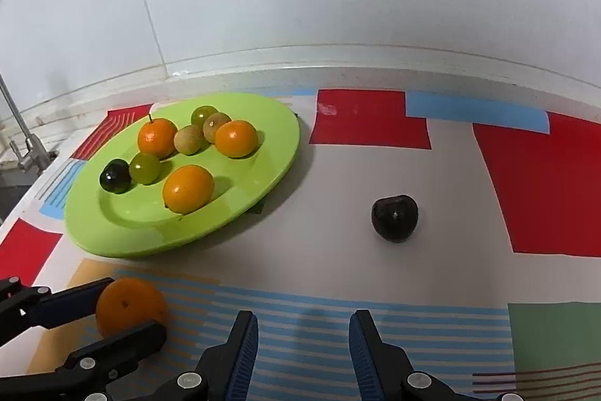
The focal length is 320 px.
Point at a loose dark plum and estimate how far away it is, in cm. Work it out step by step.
Position in the image: (395, 217)
Opposite edges: (392, 196), (397, 243)
Apparent size = sqrt((397 - 392)^2 + (243 - 196)^2) = 47 px
Real size ≈ 2.8 cm
Depth = focal length * real size / apparent size = 320 * 2.8 / 47 = 19.1 cm
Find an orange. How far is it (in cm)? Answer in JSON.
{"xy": [128, 307], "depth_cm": 14.4}
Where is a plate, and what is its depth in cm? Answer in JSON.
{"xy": [131, 233], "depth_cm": 20.8}
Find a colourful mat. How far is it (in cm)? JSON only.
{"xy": [559, 187], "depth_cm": 20.6}
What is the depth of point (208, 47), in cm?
30.8
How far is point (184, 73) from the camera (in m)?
0.335
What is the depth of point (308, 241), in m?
0.201
